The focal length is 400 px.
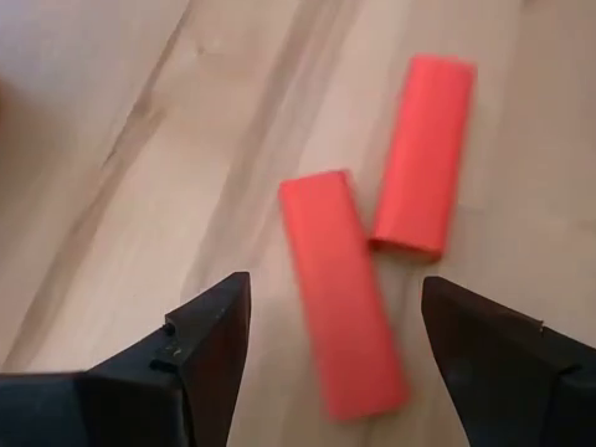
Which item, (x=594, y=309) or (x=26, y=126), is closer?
(x=594, y=309)

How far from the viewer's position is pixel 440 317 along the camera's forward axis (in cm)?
9.2

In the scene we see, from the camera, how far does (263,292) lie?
0.139m

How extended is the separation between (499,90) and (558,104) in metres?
0.025

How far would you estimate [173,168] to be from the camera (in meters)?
0.155

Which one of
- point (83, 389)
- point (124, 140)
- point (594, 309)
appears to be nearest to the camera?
point (83, 389)

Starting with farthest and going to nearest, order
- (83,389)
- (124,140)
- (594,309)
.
(124,140), (594,309), (83,389)

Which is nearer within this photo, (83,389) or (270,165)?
(83,389)

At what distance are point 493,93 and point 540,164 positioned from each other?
0.119 feet

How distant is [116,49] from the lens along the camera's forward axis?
0.174m

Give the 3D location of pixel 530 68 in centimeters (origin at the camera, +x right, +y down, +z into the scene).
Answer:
(10.2, -6.8, 17.4)

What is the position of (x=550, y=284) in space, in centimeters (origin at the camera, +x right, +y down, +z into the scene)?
(9.0, 2.2, 14.1)

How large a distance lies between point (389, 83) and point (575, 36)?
0.091 m

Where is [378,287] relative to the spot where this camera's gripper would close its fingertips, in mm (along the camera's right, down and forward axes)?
(15, 1, 21)

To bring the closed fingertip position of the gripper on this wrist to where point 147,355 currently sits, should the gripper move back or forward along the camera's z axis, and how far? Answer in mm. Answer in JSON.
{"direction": "back", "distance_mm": 45}

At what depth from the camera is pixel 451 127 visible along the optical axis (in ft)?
0.484

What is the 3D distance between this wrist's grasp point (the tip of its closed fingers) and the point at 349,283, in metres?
0.018

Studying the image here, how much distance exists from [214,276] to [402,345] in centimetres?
6.9

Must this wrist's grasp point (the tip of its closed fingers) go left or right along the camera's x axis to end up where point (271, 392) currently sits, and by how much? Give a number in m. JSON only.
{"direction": "left", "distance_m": 0.020}

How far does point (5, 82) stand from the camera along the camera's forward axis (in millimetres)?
168

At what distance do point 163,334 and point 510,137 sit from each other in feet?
0.502

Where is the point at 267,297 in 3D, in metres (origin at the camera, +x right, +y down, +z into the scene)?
(-0.010, 0.026, 0.139)

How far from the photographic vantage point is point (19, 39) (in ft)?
0.577

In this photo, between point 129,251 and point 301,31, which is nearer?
point 129,251

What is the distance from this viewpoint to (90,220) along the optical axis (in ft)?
0.485

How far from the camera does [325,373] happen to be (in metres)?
0.118

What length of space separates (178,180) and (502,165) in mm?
126
